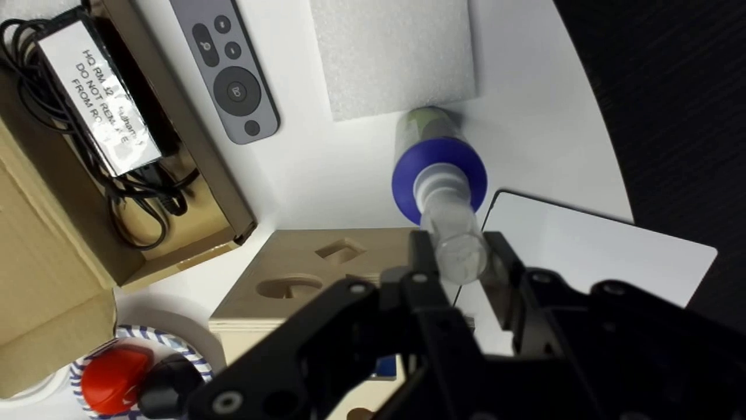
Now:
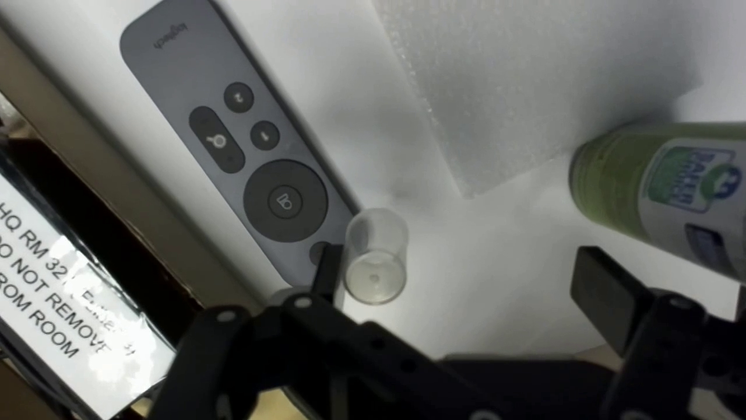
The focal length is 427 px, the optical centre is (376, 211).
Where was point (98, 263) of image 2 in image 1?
[129, 94]
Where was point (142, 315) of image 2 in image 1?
[145, 127]
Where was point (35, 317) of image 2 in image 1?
[93, 112]
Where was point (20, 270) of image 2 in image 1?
[90, 86]
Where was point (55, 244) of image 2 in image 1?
[109, 77]
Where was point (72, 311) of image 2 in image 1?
[111, 115]
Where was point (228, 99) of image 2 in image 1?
[216, 23]
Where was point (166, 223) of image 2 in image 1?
[168, 84]
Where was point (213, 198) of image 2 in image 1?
[197, 77]
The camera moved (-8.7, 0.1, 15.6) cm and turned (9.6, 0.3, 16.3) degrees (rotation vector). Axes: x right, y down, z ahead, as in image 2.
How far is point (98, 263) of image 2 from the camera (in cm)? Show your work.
Match in image 1: (129, 94)
Lens distortion: small
Corrected for the turn = (129, 94) rotated by (-9.6, -0.3, -16.3) degrees = (118, 239)
Disparity in y = 239 - 263 = -24 px
Pixels from centre = 239 - 211 = 28 px
Depth = (focal length * move down - pixels from centre * move ahead) / disparity = (427 * 0.1 - 28 * 15.6) / (-24) = (42.7 - 436.8) / (-24) = -394.1 / (-24) = 16.4 cm
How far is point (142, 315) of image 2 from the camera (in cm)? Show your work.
Match in image 1: (145, 127)
Lens distortion: small
Corrected for the turn = (145, 127) rotated by (-9.6, -0.3, -16.3) degrees = (139, 266)
Disparity in y = 266 - 315 = -49 px
Pixels from centre = 266 - 211 = 55 px
Depth = (focal length * move down - pixels from centre * move ahead) / disparity = (427 * 0.1 - 55 * 15.6) / (-49) = (42.7 - 858) / (-49) = -815.3 / (-49) = 16.6 cm
